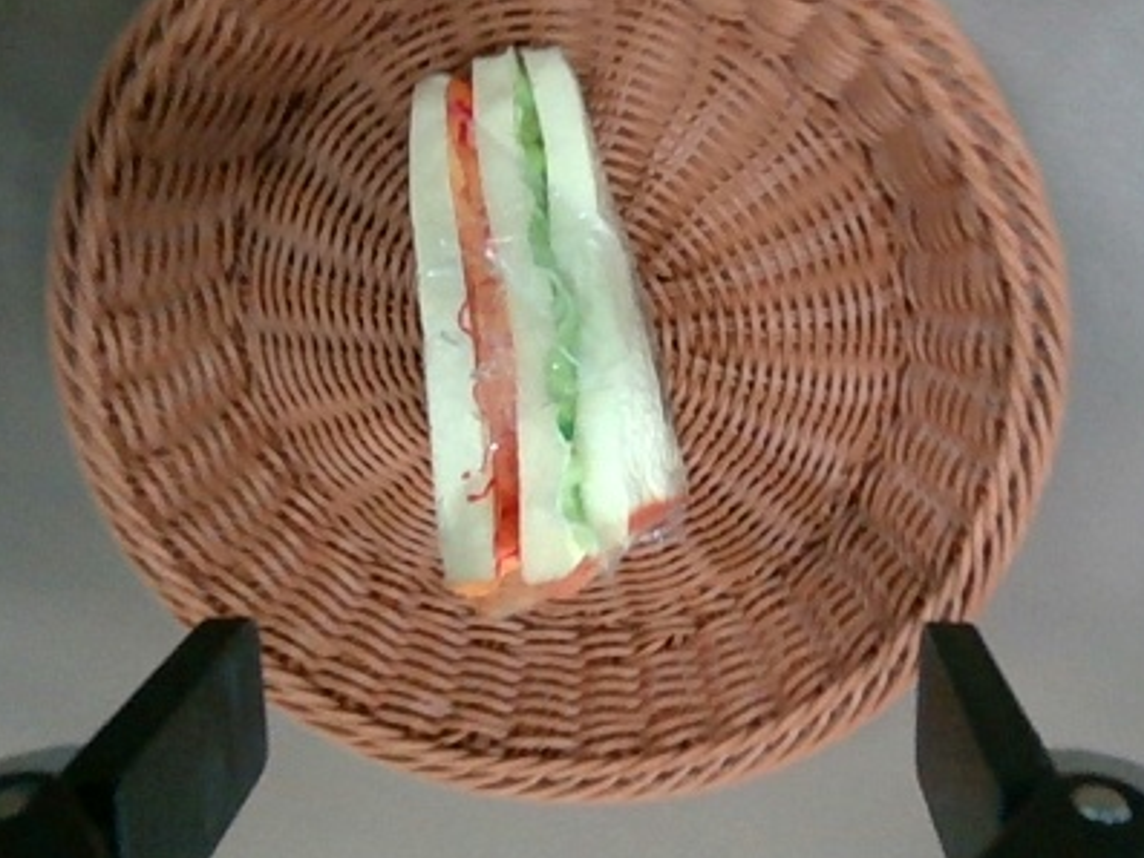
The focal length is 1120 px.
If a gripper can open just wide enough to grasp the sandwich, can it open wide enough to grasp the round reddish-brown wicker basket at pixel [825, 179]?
no
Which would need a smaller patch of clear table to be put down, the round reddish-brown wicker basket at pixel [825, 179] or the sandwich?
the sandwich
